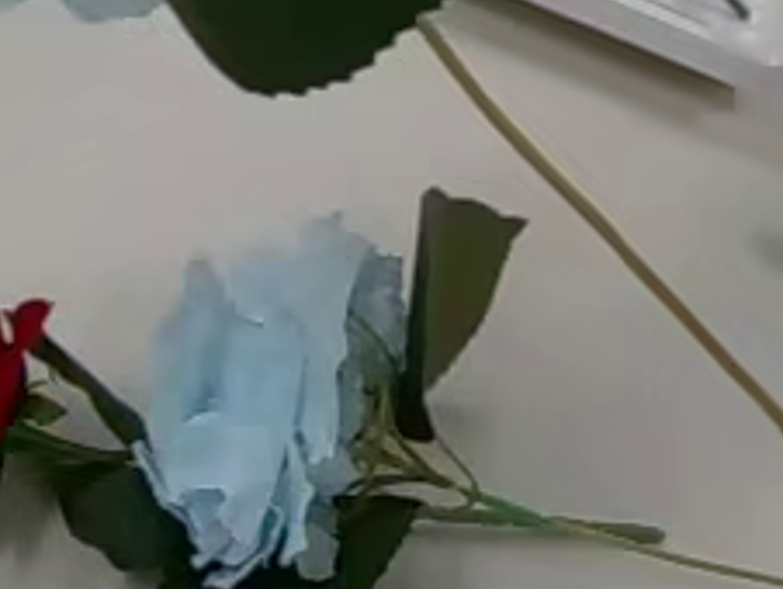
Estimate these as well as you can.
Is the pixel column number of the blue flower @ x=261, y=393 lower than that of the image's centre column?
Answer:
yes
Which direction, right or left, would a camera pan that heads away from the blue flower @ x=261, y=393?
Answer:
right
